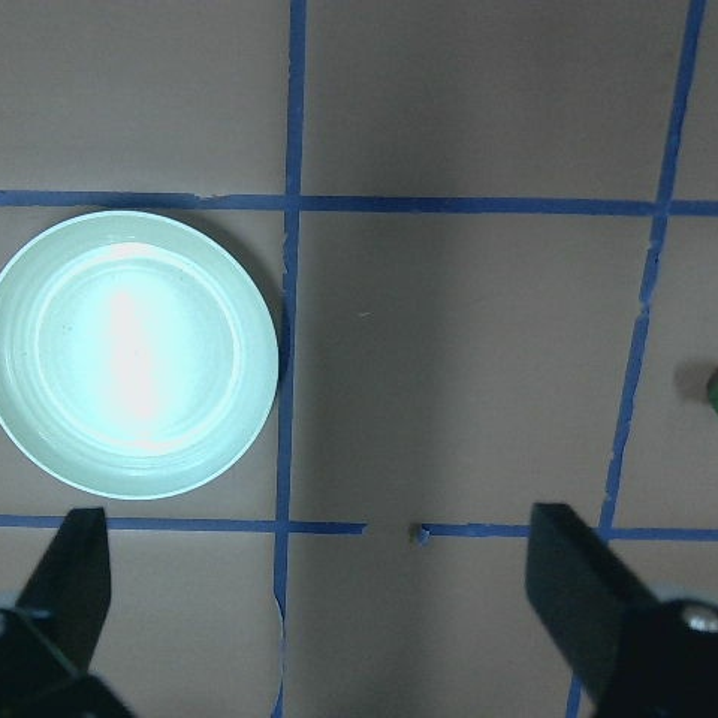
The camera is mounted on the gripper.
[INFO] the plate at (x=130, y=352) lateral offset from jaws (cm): 11.1 left
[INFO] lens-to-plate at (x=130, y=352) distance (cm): 47.6
